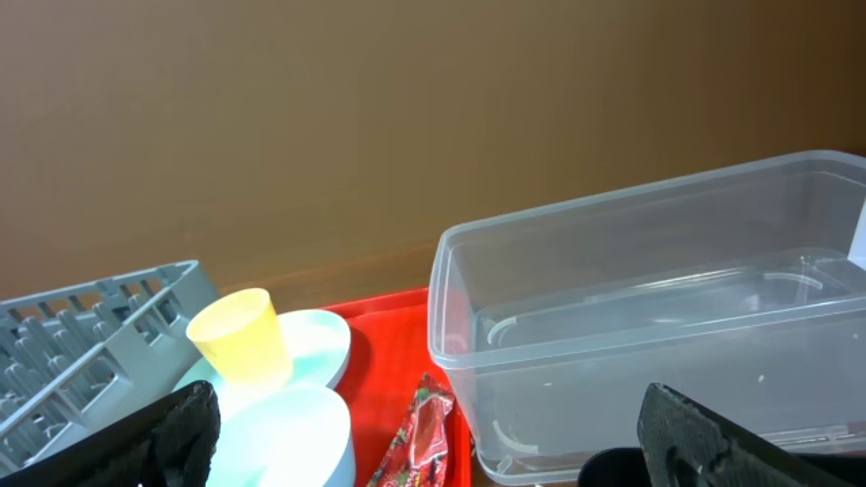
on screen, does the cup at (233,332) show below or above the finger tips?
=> Above
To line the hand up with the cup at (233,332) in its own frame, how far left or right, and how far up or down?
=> Left by 0.164 m, down by 0.147 m
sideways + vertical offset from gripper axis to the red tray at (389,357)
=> Left by 0.040 m, down by 0.203 m
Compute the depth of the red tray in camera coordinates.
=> 0.418 m
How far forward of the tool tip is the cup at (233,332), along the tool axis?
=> 0.226 m
